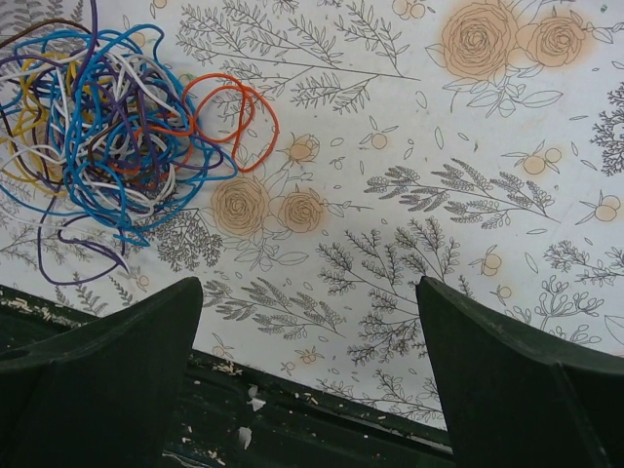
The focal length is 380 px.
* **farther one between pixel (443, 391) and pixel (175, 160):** pixel (175, 160)
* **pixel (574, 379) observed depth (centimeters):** 6.1
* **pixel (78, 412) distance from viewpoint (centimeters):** 7.2
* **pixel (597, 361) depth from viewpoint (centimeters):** 7.1
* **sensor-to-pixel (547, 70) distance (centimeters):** 21.1
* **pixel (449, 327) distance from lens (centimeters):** 11.6
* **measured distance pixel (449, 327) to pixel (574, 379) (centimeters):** 5.6
